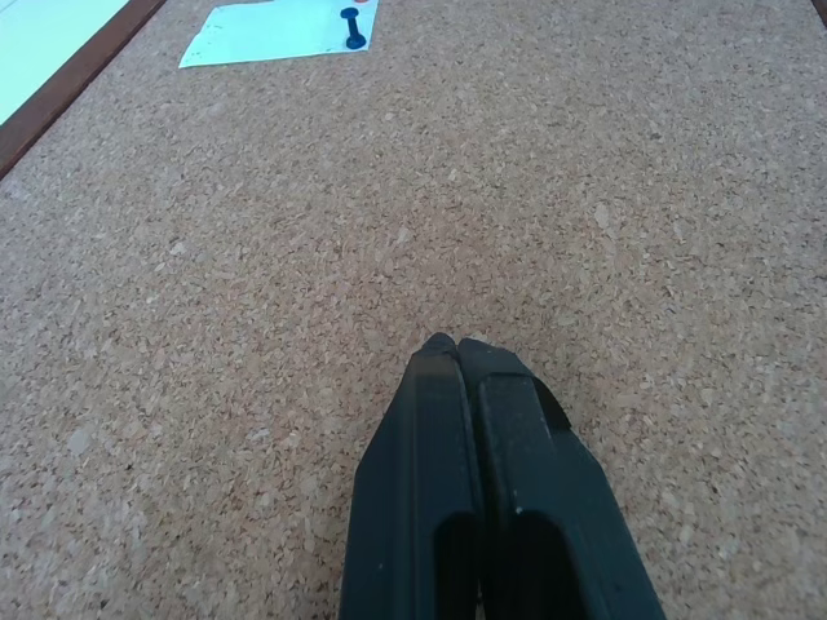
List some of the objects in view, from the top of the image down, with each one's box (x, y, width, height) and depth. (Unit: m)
light blue paper: [180, 0, 199, 68], 0.202 m
dark blue push pin: [340, 8, 27, 41], 0.188 m

